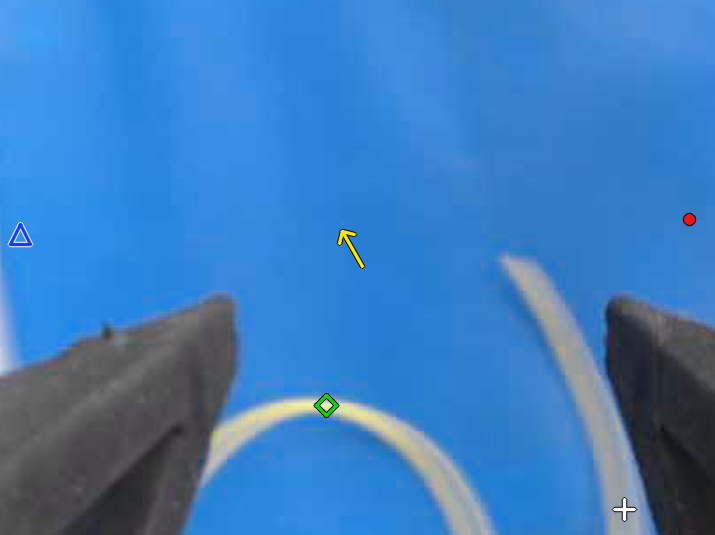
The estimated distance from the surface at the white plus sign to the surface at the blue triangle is 0.176 meters.
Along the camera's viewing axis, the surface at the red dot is 0.322 meters out.
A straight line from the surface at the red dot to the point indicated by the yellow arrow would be 0.101 meters long.
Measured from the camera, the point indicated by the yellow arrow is 0.310 meters away.
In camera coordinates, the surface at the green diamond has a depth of 0.294 meters.
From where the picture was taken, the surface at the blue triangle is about 0.303 meters away.
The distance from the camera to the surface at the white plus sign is 0.292 meters.
